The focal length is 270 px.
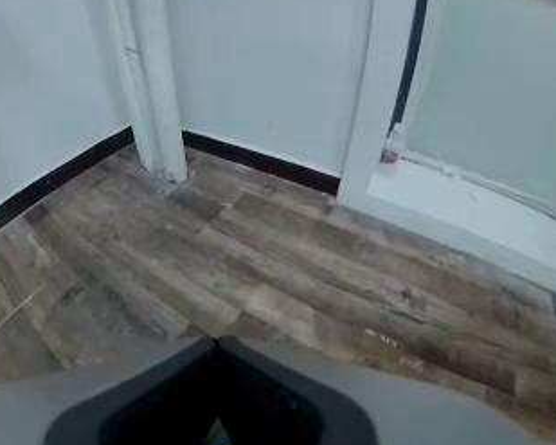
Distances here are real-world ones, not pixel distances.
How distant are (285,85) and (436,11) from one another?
560 millimetres

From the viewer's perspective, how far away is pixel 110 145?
3.569ft

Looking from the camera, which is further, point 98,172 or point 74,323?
point 98,172

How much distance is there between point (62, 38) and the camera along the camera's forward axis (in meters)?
0.680

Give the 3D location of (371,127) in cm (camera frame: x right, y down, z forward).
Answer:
(27.1, -26.4, 75.1)

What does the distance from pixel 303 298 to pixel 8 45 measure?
1.239 metres

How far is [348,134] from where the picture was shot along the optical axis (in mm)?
816

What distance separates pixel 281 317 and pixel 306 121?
59.1 cm

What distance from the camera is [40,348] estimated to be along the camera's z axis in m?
0.489

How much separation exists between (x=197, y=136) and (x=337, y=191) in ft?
2.058

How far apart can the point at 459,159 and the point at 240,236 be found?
0.874 m

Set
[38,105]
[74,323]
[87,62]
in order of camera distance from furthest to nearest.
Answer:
[87,62]
[38,105]
[74,323]

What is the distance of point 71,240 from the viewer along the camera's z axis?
0.739 meters

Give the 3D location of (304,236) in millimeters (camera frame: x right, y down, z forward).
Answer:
(83, 44, 844)

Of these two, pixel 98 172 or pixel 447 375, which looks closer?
pixel 447 375

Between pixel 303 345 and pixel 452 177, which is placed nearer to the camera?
pixel 303 345

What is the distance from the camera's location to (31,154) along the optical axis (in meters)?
0.762

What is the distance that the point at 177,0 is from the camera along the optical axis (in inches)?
28.08

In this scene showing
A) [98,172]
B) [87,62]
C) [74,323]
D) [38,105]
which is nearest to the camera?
[74,323]

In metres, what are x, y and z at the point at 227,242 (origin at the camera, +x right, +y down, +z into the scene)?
(-0.149, 0.060, 0.805)

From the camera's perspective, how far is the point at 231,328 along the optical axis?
0.619 meters

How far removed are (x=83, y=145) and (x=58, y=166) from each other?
0.497 ft

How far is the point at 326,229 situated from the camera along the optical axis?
87.1 centimetres
